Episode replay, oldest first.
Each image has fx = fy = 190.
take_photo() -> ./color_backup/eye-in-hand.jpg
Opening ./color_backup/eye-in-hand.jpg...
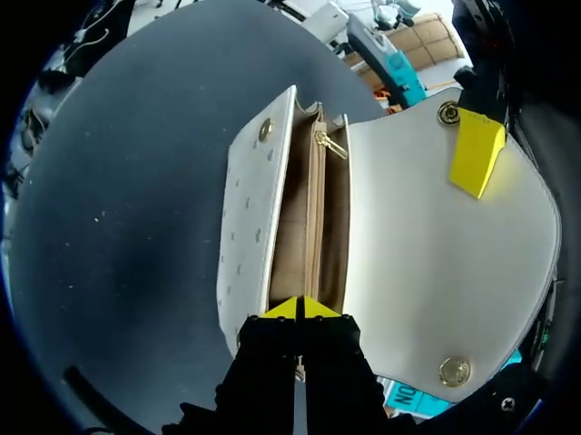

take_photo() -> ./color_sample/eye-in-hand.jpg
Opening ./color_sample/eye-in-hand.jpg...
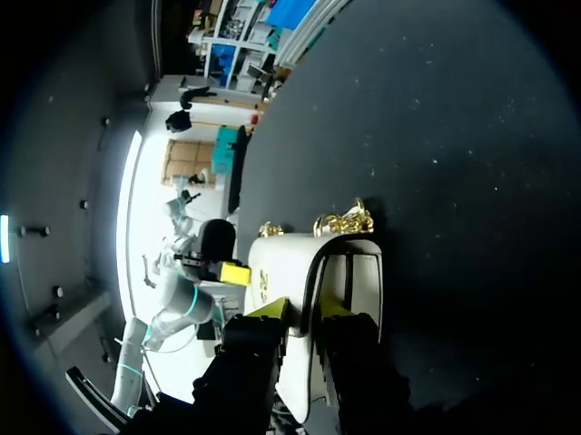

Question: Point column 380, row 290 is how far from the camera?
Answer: around 10.3 cm

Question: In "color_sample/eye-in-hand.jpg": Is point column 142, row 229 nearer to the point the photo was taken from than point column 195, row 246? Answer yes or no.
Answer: no

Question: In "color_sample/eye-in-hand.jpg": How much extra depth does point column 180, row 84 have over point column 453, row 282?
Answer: around 225.1 cm

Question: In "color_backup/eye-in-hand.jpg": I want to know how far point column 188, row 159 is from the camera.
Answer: around 16.5 cm

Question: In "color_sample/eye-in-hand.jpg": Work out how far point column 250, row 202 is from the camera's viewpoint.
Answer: around 53.5 cm

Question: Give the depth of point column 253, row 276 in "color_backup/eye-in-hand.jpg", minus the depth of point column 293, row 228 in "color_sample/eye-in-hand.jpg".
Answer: -14.7 cm

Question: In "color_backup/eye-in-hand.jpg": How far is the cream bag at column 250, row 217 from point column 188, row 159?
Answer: around 11.4 cm

